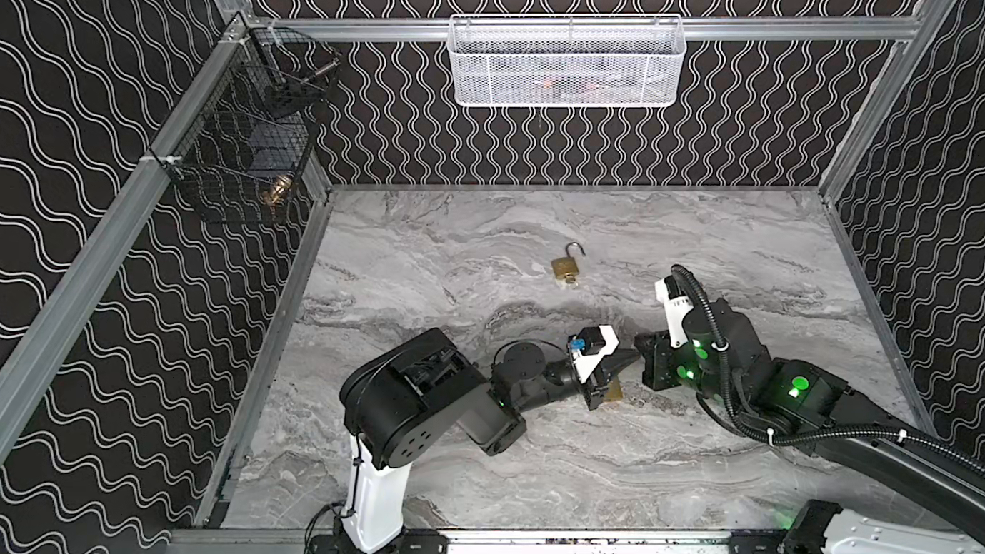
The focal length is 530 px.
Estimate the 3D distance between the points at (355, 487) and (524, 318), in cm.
48.3
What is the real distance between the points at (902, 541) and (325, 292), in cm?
97.6
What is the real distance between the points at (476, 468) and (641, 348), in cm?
33.4
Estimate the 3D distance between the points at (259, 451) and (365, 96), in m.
0.68
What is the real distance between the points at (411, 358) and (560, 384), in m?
0.27
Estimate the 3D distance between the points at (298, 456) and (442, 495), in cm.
24.8
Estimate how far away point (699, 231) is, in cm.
115.5
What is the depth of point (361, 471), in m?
0.56
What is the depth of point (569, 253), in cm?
111.0
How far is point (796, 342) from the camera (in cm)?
98.9
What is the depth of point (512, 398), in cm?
71.3
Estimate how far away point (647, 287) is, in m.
1.07
